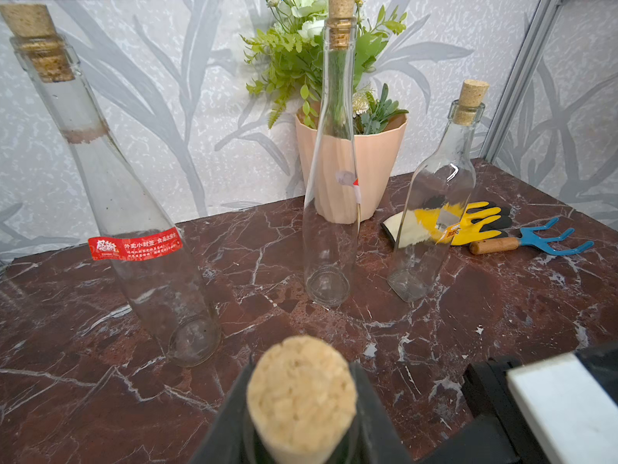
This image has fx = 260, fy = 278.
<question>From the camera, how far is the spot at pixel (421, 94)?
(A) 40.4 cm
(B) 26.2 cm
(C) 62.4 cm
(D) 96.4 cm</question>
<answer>C</answer>
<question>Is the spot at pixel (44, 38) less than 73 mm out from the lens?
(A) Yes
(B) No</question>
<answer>B</answer>
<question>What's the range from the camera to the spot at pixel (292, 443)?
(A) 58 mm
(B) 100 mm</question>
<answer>A</answer>
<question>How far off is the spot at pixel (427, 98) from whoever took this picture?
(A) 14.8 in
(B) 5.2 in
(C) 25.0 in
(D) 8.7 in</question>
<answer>C</answer>
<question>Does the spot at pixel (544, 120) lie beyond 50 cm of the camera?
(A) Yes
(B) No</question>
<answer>A</answer>
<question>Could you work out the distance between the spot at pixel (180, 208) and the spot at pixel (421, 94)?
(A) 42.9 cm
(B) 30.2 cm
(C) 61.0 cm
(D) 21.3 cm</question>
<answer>C</answer>
